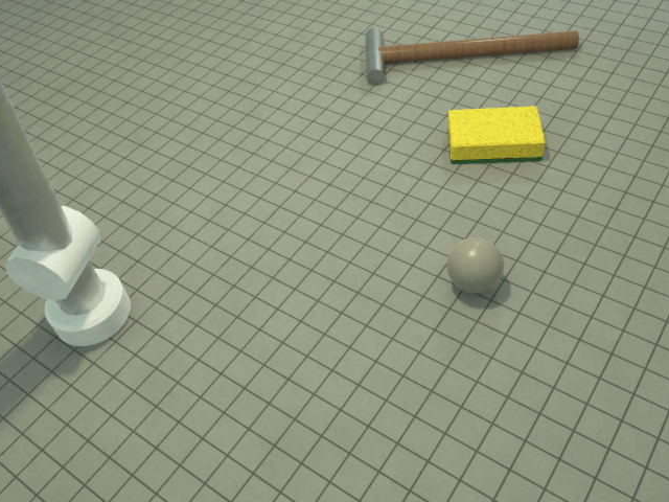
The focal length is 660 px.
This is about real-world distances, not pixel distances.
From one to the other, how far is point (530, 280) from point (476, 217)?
0.345 ft

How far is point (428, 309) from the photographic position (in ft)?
2.245

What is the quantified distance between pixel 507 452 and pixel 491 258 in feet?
0.601

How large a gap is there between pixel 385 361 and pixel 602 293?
0.232 m

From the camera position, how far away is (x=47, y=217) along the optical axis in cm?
58.1

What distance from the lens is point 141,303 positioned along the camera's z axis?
0.724 m

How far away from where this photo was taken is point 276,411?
2.044ft

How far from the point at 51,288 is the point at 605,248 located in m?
0.566

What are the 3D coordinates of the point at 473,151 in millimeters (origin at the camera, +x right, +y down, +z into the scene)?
(167, -120, 805)

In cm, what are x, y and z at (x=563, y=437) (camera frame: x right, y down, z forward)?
(19.9, 16.2, 58.1)

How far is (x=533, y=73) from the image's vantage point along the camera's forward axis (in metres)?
0.930

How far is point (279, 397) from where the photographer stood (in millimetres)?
632

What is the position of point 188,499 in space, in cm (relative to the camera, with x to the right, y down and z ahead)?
(-12.7, 21.6, 57.5)

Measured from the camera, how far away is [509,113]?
2.722 ft

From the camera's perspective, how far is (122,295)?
2.287 feet

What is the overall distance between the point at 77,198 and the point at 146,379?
12.14 inches

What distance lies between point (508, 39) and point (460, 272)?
17.65 inches

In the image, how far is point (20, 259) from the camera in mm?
598
